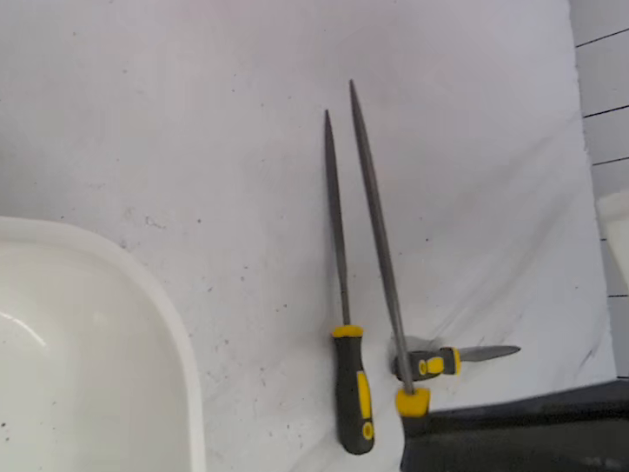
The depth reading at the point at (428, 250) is 43.6 cm.
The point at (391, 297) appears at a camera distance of 38.5 cm.
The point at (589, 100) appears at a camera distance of 75.0 cm.
